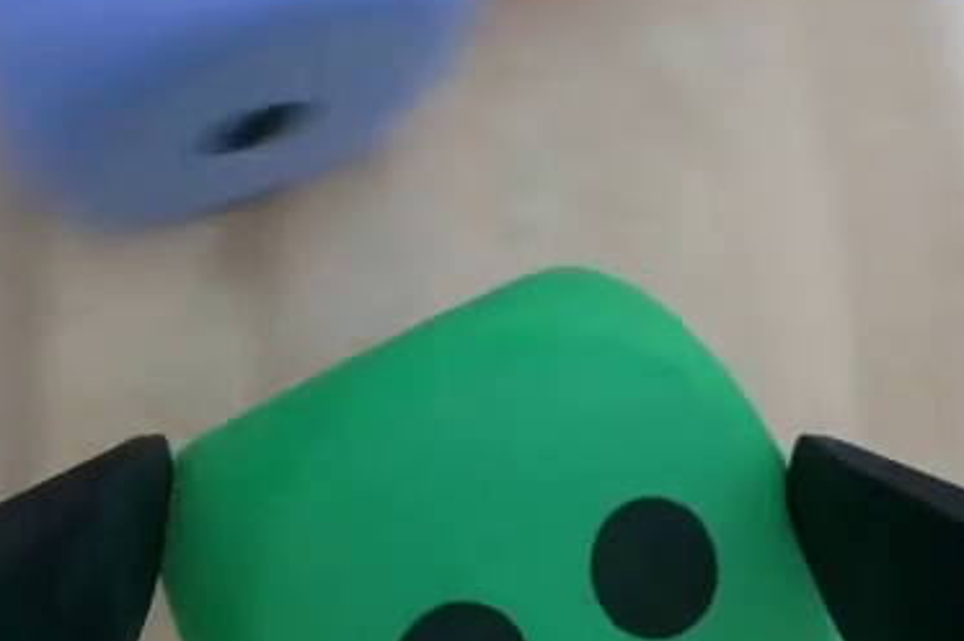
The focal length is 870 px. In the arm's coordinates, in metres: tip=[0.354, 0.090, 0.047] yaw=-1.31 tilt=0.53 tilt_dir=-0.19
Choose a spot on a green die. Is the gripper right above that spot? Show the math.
Green die: pixel (502, 520)
Where the gripper would land: (480, 491)
Offset right in the image ≈ -0.002 m
Offset up in the image ≈ -0.003 m
Image right, in the arm's axes = (cos(yaw), sin(yaw)) = (cos(-1.31), sin(-1.31)) = (0.258, -0.966)
Image up, in the arm's axes = (-sin(yaw), cos(yaw)) = (0.966, 0.258)
Move = offset right * image right + offset up * image up = -0.002 * (0.258, -0.966) + (-0.003) * (0.966, 0.258) = (-0.003, 0.001) m
Goal = tip + move = (0.354, 0.090) + (-0.003, 0.001) = (0.351, 0.091) m
Length of the move = sqrt((-0.003)^2 + 0.001^2) = 0.003 m
Lined up (within 0.02 m)? 0.003 < 0.02, so yes
